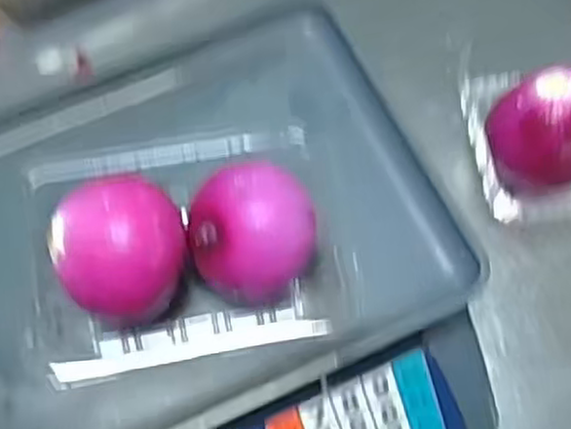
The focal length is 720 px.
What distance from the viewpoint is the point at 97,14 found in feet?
2.185

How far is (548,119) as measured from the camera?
53.8 centimetres

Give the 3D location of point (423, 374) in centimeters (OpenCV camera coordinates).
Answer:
(8.8, 10.3, 45.7)

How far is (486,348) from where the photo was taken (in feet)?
1.789

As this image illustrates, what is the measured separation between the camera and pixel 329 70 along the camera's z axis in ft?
1.609

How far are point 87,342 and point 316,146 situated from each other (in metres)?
0.190

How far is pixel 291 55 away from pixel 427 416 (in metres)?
0.256

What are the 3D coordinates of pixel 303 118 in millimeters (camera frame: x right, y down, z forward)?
(12, -63, 484)

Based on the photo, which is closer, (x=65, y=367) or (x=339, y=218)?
(x=65, y=367)

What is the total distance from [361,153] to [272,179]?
99mm

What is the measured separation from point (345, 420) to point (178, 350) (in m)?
0.116

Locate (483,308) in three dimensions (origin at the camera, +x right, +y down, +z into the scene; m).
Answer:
(0.154, 0.074, 0.559)

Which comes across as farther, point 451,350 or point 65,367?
point 451,350

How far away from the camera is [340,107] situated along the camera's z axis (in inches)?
18.98

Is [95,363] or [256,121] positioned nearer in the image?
[95,363]

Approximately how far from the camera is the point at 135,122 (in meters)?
0.476

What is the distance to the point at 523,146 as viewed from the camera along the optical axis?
549mm

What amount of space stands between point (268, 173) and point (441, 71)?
290 mm

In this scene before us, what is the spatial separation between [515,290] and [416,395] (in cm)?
15.7

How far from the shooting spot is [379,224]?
453mm

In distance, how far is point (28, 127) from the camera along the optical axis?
476 mm
